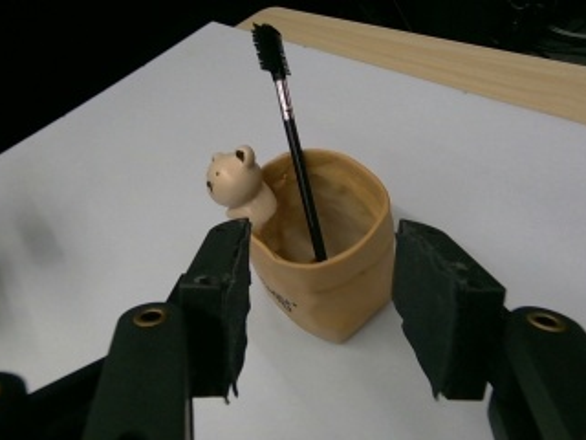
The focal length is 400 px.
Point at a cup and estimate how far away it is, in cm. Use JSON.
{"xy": [326, 263], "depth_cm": 16.3}
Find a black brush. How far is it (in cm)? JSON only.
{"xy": [293, 129], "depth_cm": 19.8}
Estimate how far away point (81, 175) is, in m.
0.410
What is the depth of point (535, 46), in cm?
146.7
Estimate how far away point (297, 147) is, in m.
0.201
